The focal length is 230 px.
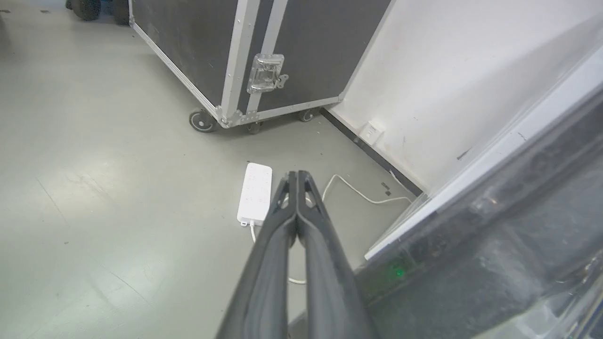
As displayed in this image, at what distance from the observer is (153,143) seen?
0.837 m

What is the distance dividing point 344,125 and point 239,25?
0.864 meters

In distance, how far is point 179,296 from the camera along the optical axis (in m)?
0.522

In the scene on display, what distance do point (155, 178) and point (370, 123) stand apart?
0.976 meters

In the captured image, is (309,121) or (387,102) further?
(309,121)

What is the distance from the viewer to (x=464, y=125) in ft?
2.974

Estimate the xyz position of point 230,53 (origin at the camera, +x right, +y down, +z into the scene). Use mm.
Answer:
(-190, -304, 624)

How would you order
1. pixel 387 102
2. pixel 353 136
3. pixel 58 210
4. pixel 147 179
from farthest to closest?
pixel 353 136 → pixel 387 102 → pixel 147 179 → pixel 58 210

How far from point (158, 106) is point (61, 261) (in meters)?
0.700

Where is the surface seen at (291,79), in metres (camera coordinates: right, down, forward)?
(-0.030, -0.308, 0.835)

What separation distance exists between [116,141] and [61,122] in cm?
20.9

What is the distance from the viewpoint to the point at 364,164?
1176 mm

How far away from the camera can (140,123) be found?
89.0 cm

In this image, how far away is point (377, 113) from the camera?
115.2 cm

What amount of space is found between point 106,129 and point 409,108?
48.35 inches

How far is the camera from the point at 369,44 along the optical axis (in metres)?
1.039

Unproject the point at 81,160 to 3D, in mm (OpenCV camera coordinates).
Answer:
(-676, -11, 689)

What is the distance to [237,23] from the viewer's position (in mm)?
569

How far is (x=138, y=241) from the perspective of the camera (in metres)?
0.580

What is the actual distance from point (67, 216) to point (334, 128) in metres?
1.178

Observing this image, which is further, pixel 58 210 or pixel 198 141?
pixel 198 141

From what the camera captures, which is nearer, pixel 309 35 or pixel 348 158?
pixel 309 35

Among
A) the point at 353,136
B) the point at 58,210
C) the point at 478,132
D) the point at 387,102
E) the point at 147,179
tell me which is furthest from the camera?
the point at 353,136
